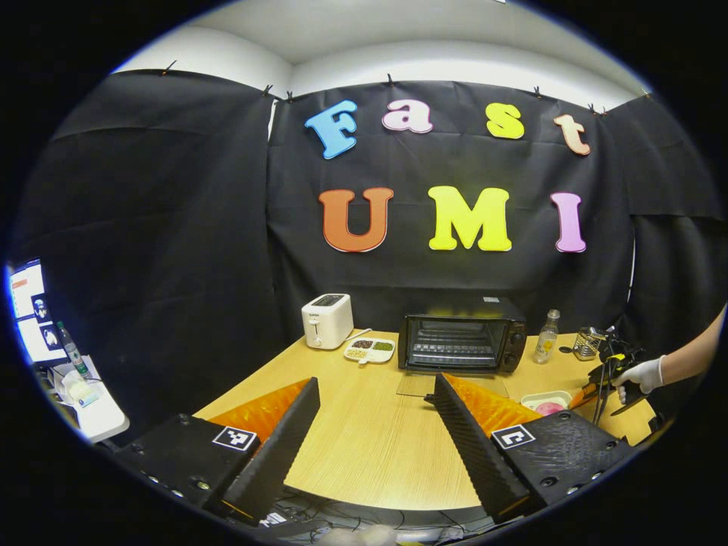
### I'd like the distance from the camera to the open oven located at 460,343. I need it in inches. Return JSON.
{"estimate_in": 25.1}

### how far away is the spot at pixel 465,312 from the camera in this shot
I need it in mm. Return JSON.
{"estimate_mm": 559}

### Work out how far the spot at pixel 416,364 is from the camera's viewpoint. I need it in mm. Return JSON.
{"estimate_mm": 596}

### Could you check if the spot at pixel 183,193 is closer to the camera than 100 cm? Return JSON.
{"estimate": true}

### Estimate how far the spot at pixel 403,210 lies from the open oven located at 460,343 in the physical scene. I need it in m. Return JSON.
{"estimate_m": 0.589}

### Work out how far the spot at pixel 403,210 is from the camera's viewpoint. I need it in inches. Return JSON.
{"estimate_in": 35.6}

